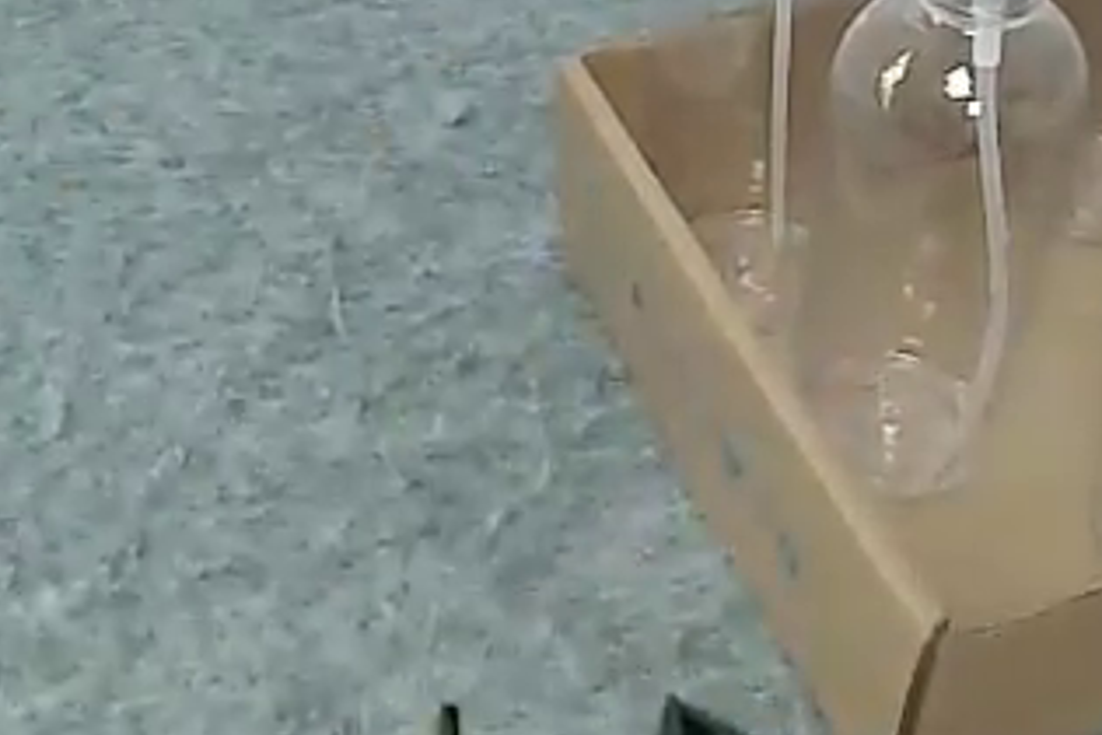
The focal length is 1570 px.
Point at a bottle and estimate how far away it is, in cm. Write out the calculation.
Position in the image: (960, 78)
Edges: (846, 41), (1087, 99)
Apparent span = sqrt((1087 - 846)^2 + (99 - 41)^2) = 248 px
Real span ≈ 3.9 cm
Depth = focal length * real span / apparent span = 1570 * 3.9 / 248 = 24.7 cm
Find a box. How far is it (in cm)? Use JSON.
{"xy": [967, 638], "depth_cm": 22.3}
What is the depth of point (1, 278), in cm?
34.3
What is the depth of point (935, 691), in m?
0.231
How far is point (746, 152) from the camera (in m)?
0.333
